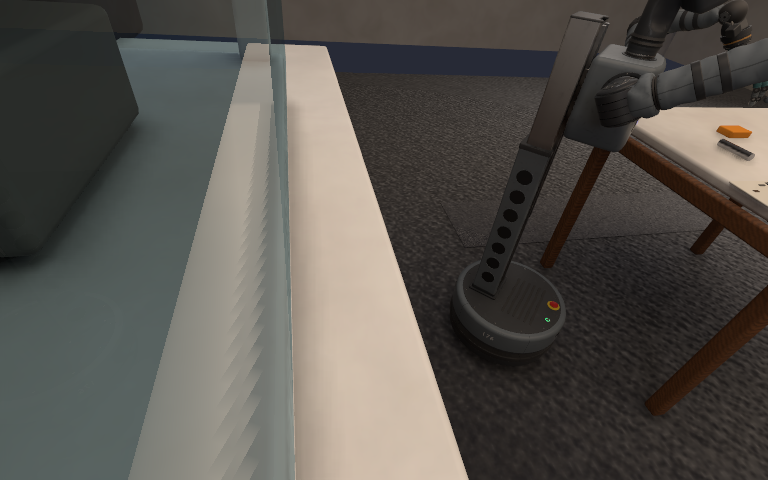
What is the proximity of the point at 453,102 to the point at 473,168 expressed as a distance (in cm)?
137.7

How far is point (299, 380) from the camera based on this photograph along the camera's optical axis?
0.34 m

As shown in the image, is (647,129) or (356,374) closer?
(356,374)

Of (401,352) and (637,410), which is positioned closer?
(401,352)

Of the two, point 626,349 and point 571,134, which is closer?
point 571,134

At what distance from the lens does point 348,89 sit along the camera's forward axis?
12.894 feet

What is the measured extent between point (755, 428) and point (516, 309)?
3.222 ft

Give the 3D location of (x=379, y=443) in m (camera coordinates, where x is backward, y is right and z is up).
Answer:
(-0.303, -0.004, -0.162)

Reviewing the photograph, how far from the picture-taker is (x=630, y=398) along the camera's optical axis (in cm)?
148.3

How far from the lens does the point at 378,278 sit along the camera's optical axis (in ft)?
1.46

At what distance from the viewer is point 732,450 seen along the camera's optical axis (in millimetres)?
1359

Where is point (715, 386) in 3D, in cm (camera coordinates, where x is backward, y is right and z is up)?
(-155.7, 135.8, -60.0)

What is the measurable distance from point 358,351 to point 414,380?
6.0 cm

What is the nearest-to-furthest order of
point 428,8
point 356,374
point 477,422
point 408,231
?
point 356,374 → point 477,422 → point 408,231 → point 428,8

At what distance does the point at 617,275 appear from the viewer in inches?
80.20

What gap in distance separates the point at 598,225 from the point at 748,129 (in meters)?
0.97

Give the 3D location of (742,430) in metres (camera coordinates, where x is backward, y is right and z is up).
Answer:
(-1.420, 1.339, -0.712)

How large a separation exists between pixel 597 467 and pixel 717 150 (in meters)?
1.14

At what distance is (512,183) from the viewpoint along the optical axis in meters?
1.24

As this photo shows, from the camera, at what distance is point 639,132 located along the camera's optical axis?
4.525ft

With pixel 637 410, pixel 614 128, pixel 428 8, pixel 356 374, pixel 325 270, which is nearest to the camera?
pixel 356 374

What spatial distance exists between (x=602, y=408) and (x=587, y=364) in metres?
0.19

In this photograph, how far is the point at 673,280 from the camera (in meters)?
2.04
